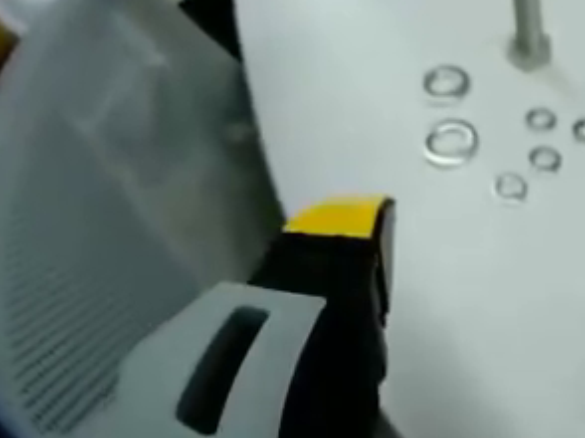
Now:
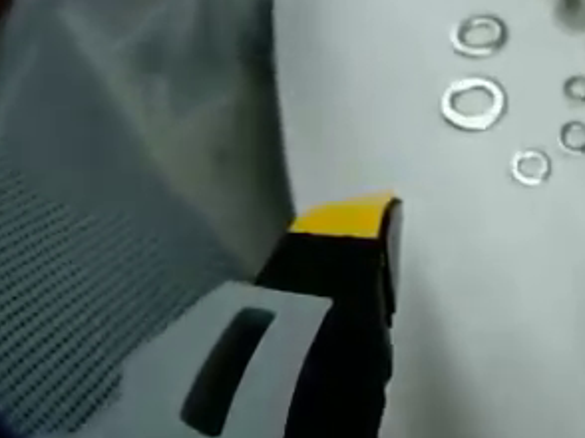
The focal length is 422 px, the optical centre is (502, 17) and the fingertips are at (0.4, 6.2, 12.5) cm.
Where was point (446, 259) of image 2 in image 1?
[444, 275]
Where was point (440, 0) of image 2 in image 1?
[403, 58]
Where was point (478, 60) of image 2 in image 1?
[447, 106]
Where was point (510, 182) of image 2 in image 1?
[491, 203]
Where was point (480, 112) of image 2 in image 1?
[455, 150]
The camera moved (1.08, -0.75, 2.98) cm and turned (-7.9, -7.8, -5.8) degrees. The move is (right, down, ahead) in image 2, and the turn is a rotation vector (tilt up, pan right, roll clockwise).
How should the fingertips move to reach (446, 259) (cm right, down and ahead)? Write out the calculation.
Match in image 1: (444, 275)
Lens distortion: too large to triangulate
Depth by eye ≈ 15.5 cm
Right of the camera ≈ -2.3 cm
Down from the camera ≈ 10.2 cm
Offset = (right, down, depth) − fingertips = (-2.3, 10.2, 15.5) − (0.4, 6.2, 12.5) = (-2.7, 4.0, 3.0) cm
Is that point where the fingertips would close? no
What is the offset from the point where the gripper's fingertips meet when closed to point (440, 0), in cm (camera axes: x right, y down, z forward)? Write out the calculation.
Match in image 1: (403, 58)
Lens distortion: too large to triangulate
Depth by eye ≈ 29.5 cm
Right of the camera = (x − centre x) × depth / focal length = (440 − 502) × 29.5 / 422 = -4.3 cm
Down from the camera = (y − centre y) × depth / focal length = (0 − 17) × 29.5 / 422 = -1.2 cm
Offset = (right, down, depth) − fingertips = (-4.3, -1.2, 29.5) − (0.4, 6.2, 12.5) = (-4.7, -7.4, 17.0) cm
Is that point where the fingertips would close? no
